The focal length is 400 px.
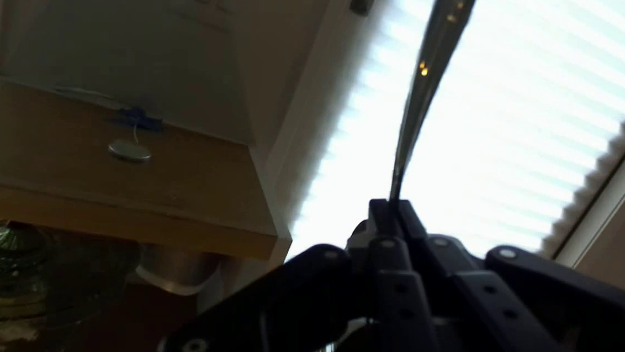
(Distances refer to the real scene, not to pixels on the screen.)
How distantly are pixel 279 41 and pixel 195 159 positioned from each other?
0.884 feet

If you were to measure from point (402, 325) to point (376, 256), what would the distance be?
0.118 feet

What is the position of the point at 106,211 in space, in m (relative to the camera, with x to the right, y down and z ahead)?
(-0.218, 0.038, 0.429)

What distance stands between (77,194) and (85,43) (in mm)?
337

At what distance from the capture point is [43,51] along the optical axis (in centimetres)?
63.1

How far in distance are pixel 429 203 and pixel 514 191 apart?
0.253 meters

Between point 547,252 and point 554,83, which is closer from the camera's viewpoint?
point 554,83

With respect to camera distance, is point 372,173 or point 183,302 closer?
point 183,302

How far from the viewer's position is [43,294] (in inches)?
19.40

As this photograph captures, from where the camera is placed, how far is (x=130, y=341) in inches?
24.57

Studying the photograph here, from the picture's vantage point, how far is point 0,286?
0.477 metres

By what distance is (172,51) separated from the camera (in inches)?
26.88

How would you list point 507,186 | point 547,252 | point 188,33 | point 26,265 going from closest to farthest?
point 26,265 → point 188,33 → point 507,186 → point 547,252

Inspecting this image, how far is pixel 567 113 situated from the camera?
1.023 m

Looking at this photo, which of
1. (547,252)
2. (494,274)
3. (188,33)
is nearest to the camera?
(494,274)

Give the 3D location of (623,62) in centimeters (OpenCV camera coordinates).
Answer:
(76.9, -28.0, 100.1)

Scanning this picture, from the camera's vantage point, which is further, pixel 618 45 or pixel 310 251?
pixel 618 45

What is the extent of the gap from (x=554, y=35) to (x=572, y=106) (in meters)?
0.204

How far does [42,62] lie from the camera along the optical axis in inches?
25.05

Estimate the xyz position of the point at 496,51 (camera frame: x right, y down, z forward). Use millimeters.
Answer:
(408, -277, 898)

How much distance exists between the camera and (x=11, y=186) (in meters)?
0.396

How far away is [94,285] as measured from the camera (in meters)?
0.538

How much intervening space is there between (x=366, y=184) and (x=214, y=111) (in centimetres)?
40.5
